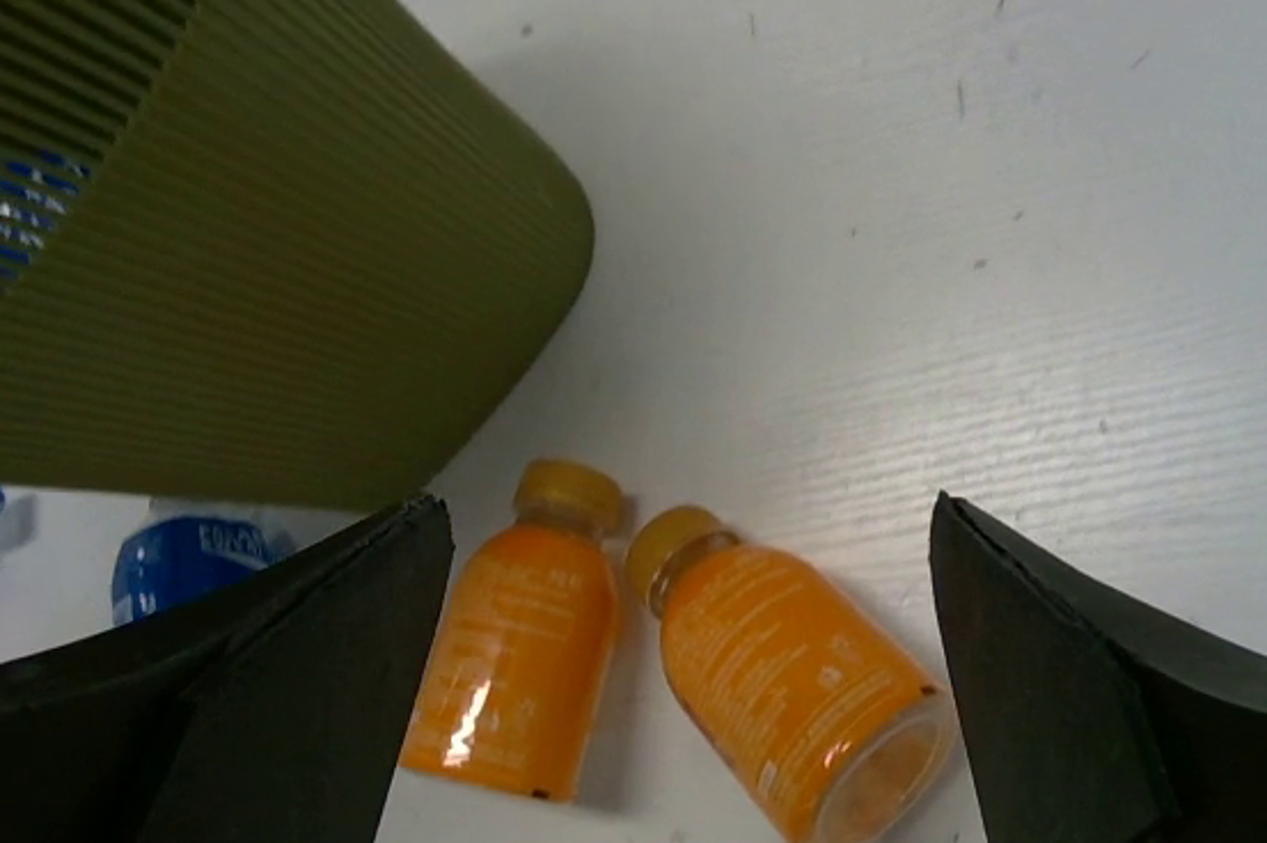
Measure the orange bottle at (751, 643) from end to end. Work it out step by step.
Actual size ≈ 12.3 cm
Opposite edges: (644, 527), (904, 808)
Size in the image = √((904 − 644)² + (808 − 527)²) = 383 px
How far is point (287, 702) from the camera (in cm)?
9.4
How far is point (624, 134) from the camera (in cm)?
40.9
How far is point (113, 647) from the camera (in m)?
0.08
